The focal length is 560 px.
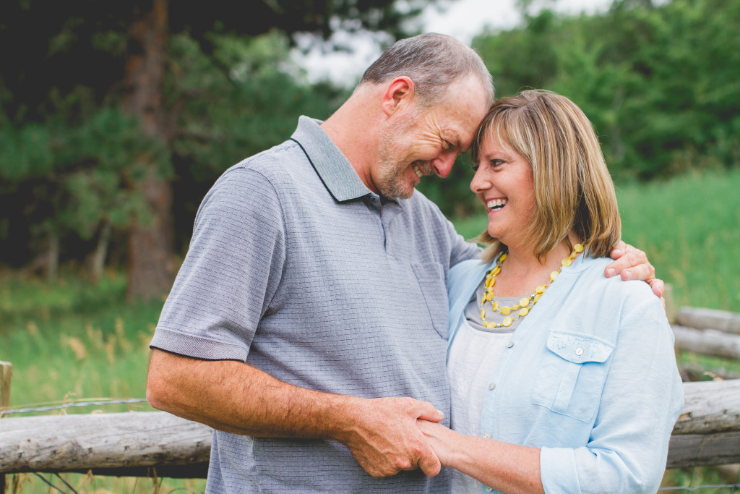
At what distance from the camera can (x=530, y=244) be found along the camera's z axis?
7.20ft

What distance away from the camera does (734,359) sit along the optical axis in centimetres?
441

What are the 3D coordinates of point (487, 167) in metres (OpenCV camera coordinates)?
(0.46, -0.31, 2.22)

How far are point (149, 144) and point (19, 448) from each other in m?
5.86

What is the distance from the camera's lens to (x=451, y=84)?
2227 millimetres

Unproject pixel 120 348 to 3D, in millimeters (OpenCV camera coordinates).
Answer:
(-3028, 1236, 6852)

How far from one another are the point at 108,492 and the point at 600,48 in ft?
85.2

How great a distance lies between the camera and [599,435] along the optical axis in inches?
67.8

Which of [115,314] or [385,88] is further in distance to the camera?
[115,314]

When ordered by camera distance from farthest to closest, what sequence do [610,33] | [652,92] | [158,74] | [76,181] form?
[610,33] → [652,92] → [158,74] → [76,181]

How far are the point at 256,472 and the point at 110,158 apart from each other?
20.6ft

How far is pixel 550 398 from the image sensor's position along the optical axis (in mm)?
1805

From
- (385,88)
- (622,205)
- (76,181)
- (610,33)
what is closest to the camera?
(385,88)

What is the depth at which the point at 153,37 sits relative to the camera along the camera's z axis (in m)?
8.70

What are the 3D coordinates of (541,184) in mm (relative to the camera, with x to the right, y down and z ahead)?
(634, -230, 2088)

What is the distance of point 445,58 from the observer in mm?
2201

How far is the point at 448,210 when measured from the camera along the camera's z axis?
16750 mm

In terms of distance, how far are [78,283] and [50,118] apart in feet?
42.4

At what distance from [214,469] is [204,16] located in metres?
8.71

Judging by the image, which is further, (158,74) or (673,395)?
(158,74)

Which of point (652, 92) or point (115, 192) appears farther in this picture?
point (652, 92)

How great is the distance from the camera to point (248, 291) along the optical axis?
1.64 m

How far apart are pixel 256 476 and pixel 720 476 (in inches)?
154
